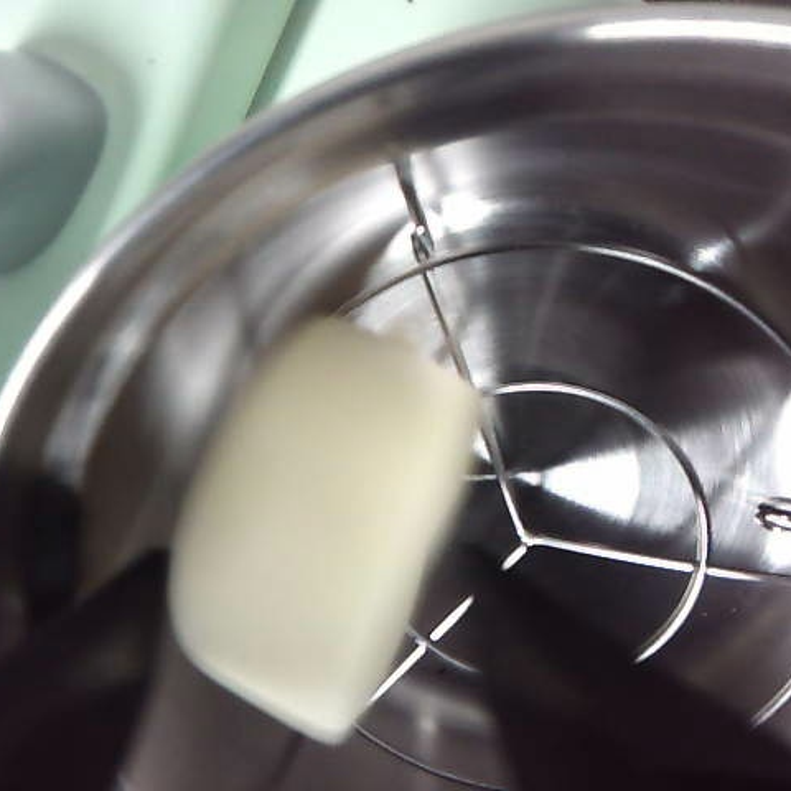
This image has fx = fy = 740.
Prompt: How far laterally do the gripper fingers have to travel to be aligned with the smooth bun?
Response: My estimate is 0.1cm to the right.

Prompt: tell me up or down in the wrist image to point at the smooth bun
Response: Nudge it up.

